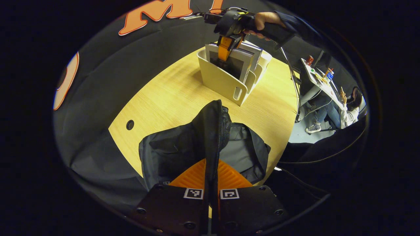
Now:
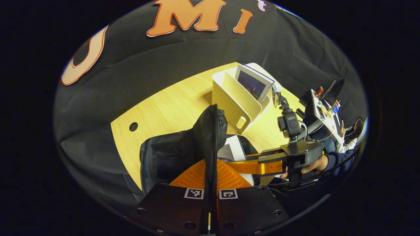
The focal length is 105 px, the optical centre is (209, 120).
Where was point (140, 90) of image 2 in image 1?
[127, 87]
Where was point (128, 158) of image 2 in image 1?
[134, 159]
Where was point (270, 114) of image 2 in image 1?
[266, 81]
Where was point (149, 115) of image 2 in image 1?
[142, 109]
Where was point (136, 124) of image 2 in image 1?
[131, 121]
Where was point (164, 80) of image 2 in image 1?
[148, 71]
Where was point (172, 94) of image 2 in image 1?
[160, 82]
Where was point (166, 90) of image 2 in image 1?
[153, 80]
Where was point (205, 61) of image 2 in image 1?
[186, 44]
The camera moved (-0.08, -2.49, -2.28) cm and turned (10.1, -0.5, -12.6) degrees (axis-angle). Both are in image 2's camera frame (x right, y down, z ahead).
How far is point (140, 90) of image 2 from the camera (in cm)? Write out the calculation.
In image 1: (127, 87)
Lens distortion: too large to triangulate
Depth ≈ 44.9 cm
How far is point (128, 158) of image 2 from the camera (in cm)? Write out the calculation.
In image 1: (134, 159)
Lens distortion: too large to triangulate
Depth ≈ 33.4 cm
